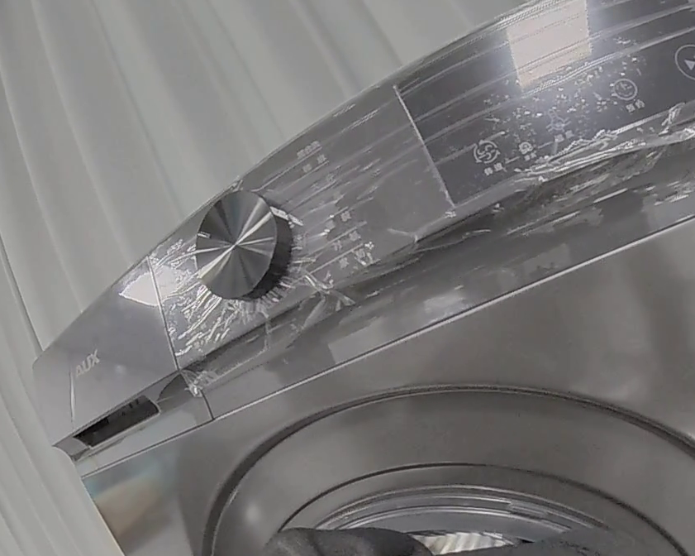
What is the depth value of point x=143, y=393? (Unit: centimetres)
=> About 28.0 centimetres.
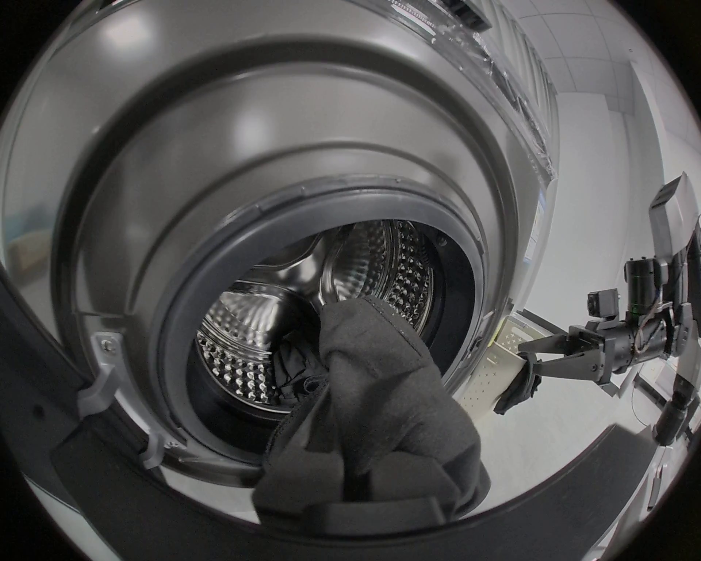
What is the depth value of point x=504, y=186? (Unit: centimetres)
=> About 13.5 centimetres.
